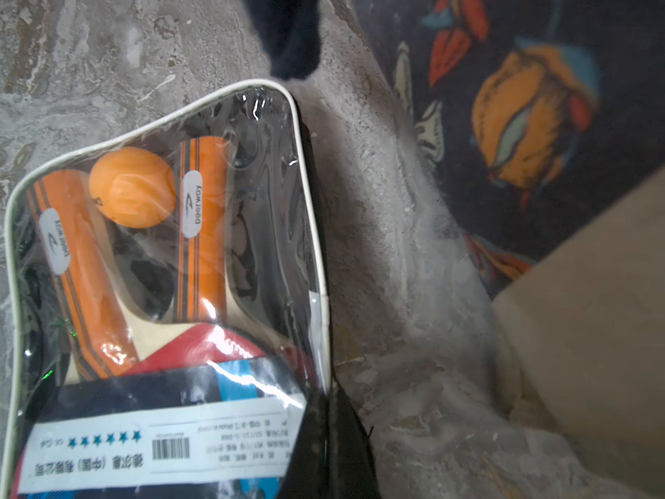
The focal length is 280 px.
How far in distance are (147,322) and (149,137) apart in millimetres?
113

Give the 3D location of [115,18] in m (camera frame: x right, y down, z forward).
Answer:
(-0.164, -0.163, 0.209)

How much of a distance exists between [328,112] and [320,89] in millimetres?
17

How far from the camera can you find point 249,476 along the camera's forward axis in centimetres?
10.0

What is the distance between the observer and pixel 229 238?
0.134 metres

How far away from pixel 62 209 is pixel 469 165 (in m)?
0.185

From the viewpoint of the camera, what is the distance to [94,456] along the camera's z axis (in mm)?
107

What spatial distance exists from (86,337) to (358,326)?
0.412 feet

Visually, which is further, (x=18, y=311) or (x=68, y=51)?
(x=68, y=51)

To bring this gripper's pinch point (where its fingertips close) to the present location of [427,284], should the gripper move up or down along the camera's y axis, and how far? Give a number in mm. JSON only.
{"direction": "up", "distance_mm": 32}

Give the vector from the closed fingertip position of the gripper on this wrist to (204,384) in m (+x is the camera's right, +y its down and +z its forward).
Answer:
(-0.051, 0.000, 0.015)

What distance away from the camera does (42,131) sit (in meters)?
0.193

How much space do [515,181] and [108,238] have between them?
0.169 m

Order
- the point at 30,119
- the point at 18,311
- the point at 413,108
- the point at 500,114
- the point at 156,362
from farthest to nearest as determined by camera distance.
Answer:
the point at 30,119, the point at 18,311, the point at 156,362, the point at 413,108, the point at 500,114

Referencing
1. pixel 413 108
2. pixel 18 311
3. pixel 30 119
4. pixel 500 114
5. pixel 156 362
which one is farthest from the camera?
pixel 30 119

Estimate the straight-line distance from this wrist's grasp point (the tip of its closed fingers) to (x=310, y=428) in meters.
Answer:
0.023

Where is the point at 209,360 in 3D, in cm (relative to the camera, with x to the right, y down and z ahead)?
(-5.0, 4.2, 11.4)

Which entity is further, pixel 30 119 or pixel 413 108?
pixel 30 119

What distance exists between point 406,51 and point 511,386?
14.8cm

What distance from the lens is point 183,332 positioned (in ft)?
0.391

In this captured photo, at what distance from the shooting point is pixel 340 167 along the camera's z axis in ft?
0.555

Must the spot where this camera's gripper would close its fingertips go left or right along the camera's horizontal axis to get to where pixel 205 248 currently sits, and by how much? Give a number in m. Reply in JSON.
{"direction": "left", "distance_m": 0.060}

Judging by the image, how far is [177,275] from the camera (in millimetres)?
128

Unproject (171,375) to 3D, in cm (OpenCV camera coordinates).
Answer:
(-6.5, 4.8, 11.3)

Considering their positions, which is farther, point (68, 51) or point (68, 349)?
point (68, 51)

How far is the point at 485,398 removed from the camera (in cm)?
14.0

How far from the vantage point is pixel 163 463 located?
104 mm
